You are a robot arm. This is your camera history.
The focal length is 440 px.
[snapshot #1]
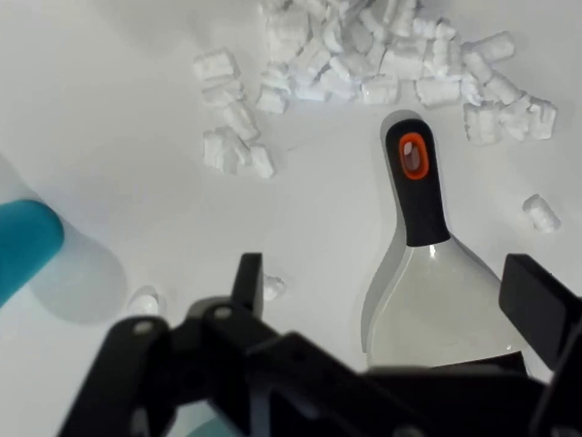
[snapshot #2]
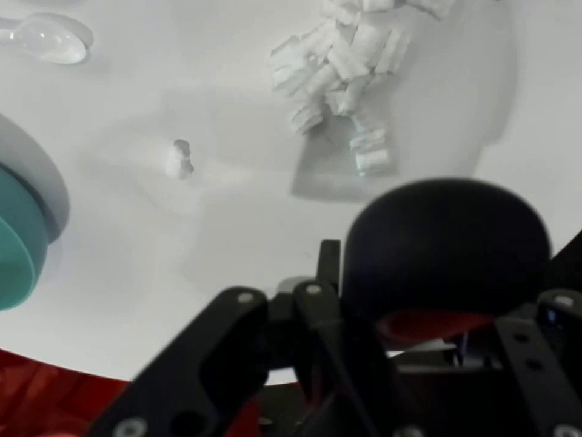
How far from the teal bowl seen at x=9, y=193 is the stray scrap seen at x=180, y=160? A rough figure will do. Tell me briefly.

About 15 cm, straight-line.

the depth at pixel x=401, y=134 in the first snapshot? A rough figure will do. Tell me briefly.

35 cm, roughly.

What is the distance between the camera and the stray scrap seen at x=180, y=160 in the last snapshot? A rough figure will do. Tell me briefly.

Maybe 38 cm.

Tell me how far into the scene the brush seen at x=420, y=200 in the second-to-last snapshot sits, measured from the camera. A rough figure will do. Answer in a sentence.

It's 35 cm away.

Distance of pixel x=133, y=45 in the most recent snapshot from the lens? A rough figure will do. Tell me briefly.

Around 33 cm.

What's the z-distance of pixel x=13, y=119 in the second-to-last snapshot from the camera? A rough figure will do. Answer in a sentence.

It's about 39 cm away.

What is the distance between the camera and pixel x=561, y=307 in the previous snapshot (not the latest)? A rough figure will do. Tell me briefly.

About 12 cm.

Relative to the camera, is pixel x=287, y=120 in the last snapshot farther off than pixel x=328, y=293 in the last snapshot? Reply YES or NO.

YES

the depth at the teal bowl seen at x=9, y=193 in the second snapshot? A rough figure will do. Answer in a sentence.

It's about 39 cm away.

